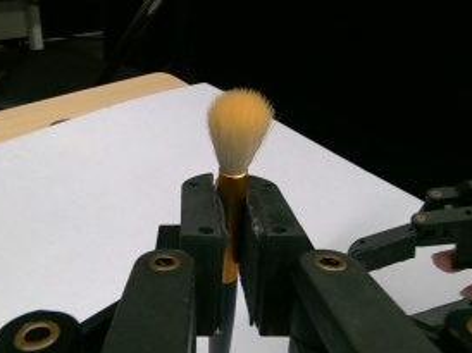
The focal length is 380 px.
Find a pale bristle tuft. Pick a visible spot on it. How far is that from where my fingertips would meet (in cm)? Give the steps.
Where the fingertips would meet: pixel (234, 231), depth ≈ 11.4 cm
Pale bristle tuft: pixel (240, 111), depth ≈ 9.1 cm
Forward = object depth - fingertip depth = 9.1 - 11.4 = -2.3 cm
Right of the fingertips ≈ 0.0 cm
Down from the fingertips ≈ -3.1 cm
Straight-line distance = √(forward² + right² + down²) = √((-2.3)² + 0.0² + (-3.1)²) = 3.9 cm
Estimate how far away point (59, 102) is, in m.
0.547
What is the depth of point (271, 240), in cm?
8.1
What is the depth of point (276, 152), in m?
0.503
